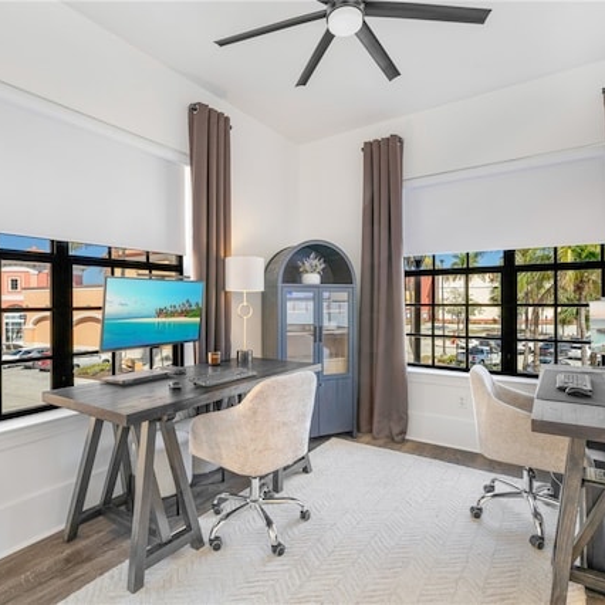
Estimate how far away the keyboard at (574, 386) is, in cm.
192.4
